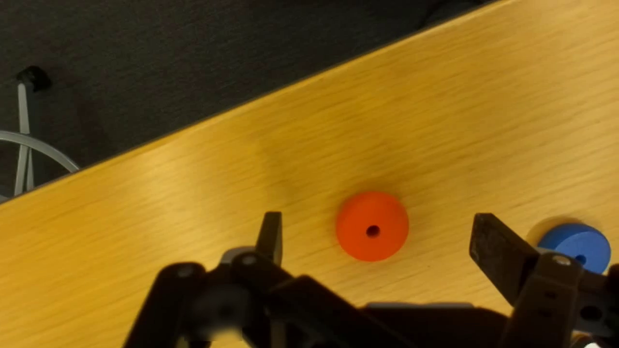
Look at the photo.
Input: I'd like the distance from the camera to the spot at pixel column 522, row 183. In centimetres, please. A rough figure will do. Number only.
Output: 19
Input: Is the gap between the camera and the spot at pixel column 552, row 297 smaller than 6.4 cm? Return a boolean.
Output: False
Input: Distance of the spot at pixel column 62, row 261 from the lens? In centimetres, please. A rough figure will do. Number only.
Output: 19
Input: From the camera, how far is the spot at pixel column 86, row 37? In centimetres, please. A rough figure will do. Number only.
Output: 113
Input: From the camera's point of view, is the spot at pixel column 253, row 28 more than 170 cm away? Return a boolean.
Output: False
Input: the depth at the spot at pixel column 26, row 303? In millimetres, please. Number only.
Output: 191
